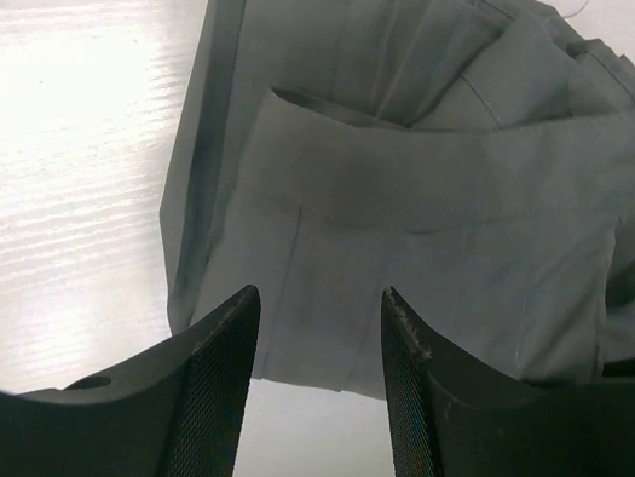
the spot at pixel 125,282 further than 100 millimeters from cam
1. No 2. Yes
2
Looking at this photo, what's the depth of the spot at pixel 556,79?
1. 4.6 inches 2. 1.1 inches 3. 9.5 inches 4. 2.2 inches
3
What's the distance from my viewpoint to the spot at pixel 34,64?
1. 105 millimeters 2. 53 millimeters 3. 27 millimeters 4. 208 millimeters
4
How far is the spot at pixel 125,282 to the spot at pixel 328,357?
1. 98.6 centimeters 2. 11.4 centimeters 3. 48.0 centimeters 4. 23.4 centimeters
2
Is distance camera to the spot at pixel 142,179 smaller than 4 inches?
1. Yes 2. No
2
